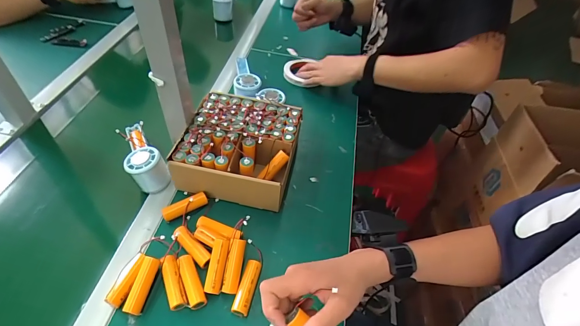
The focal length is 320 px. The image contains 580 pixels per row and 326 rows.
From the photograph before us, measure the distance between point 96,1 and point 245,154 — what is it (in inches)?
29.72

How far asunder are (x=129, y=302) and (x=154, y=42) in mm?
343

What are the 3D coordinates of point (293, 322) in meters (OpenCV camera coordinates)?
(0.003, 0.155, 0.305)

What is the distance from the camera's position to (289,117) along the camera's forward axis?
578 mm

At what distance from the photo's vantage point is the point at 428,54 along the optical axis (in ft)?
2.045

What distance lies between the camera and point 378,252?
376 mm

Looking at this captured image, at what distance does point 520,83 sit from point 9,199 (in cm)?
150.2

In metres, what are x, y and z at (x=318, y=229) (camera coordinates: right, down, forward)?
(0.047, 0.110, 0.526)

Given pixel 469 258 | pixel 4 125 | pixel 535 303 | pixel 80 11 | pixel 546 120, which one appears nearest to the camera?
pixel 535 303

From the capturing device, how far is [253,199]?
0.506m

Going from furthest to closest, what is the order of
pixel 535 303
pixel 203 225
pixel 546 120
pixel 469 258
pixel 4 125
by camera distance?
pixel 546 120 → pixel 4 125 → pixel 203 225 → pixel 469 258 → pixel 535 303

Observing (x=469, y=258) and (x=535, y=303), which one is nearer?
(x=535, y=303)

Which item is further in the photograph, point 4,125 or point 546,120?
point 546,120

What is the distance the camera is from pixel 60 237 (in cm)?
98.4

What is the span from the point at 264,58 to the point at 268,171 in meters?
0.434

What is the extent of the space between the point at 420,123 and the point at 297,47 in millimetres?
405

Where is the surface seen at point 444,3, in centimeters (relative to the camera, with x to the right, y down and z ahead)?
(28.7, -29.7, 61.6)

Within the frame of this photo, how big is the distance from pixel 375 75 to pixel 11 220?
3.485 ft

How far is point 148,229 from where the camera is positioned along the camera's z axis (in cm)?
47.9

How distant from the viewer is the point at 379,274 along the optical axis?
0.357 metres

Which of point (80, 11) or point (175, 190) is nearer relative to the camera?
point (175, 190)

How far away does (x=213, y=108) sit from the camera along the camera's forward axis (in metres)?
0.571

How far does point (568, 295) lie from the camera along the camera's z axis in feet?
0.892
